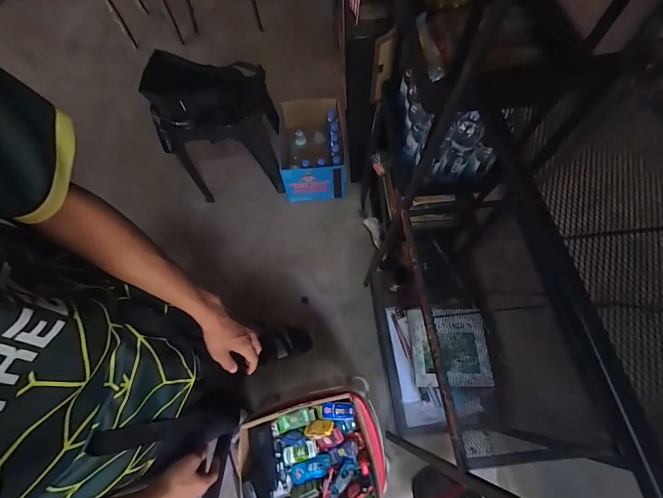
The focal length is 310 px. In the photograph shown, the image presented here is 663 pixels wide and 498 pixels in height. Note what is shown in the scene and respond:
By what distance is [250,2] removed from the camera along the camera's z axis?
2.109 meters

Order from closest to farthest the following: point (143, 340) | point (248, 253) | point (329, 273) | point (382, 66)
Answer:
point (143, 340) < point (382, 66) < point (329, 273) < point (248, 253)

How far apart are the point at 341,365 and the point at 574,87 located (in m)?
1.105

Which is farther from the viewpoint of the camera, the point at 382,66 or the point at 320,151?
the point at 320,151

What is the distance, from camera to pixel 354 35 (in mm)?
1015

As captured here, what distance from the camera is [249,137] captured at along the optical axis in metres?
1.274

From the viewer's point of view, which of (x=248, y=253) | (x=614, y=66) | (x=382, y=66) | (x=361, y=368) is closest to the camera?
(x=614, y=66)

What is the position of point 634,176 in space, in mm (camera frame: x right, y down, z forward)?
(505, -121, 522)

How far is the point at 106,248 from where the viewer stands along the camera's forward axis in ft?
1.229

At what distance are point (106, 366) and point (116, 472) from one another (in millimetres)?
167

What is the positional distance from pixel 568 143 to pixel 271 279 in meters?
1.226

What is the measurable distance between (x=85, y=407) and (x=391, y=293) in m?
1.063

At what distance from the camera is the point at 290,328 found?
132.3 centimetres

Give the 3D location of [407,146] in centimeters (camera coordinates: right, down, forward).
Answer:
(21.3, -28.8, 87.6)

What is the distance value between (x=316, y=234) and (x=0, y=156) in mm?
1324

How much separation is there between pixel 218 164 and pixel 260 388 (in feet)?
3.739

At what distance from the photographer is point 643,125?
47.7cm

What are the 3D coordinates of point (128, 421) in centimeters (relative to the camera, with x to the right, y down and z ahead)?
(-25.1, 21.3, 38.6)

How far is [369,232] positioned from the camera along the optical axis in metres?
1.391

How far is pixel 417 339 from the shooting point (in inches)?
39.29

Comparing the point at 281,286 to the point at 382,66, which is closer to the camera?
the point at 382,66

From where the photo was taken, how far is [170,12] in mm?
2125

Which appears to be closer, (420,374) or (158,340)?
(158,340)
